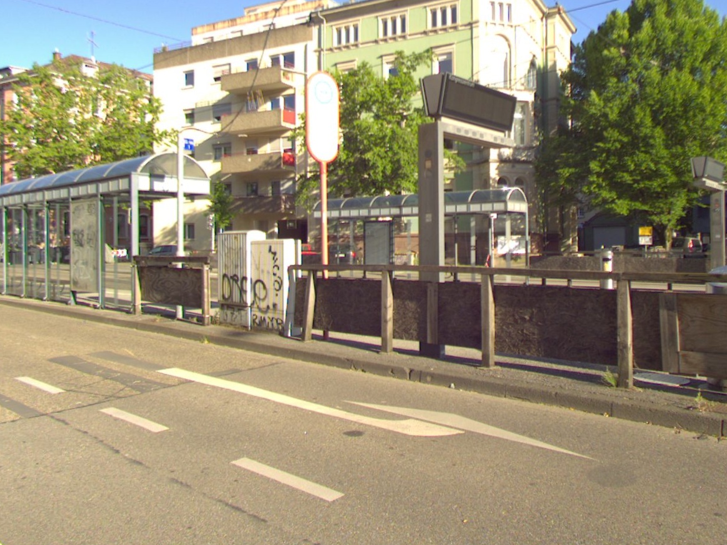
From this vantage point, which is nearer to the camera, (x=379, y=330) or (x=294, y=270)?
(x=379, y=330)

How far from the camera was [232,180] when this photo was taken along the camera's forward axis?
4412 cm

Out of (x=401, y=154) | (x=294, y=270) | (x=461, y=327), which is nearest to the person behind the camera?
(x=461, y=327)

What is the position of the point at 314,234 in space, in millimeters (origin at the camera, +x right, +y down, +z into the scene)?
(-3166, -2472, 40785)

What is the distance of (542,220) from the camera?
39.7m

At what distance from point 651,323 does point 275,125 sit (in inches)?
1462

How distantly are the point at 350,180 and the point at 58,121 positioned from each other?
23.5 metres

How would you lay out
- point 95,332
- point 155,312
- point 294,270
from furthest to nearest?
point 155,312 > point 95,332 > point 294,270

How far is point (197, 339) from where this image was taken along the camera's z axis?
9285 millimetres

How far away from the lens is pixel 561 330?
5.96 metres

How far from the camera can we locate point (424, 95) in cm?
718

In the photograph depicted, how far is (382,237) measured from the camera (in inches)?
901

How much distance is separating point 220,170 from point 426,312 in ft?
131

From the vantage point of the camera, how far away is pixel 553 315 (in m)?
6.02

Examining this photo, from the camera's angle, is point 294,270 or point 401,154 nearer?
point 294,270

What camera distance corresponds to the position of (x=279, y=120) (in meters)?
40.1

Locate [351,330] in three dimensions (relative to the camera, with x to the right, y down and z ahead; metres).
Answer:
(-0.14, 0.71, 7.92)

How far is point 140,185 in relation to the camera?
1172 cm

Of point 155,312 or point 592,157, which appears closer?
point 155,312

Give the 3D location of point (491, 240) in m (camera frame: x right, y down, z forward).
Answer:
(4.17, -1.00, 20.09)

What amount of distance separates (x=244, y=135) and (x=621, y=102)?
81.5 feet

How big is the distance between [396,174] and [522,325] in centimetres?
2847

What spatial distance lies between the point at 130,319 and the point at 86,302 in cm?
432
